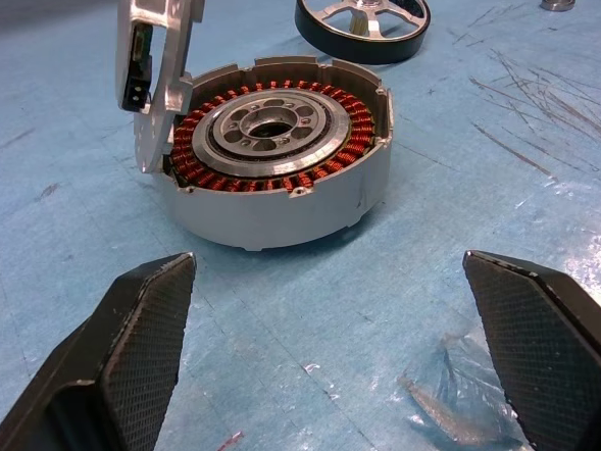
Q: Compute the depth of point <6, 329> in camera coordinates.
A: 0.135 metres
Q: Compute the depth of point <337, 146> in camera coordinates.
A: 0.142 metres
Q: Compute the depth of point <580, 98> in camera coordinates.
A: 0.198 metres
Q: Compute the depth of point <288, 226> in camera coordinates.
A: 0.129 metres
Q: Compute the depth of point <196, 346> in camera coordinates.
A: 0.123 metres
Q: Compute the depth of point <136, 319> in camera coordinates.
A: 0.067 metres
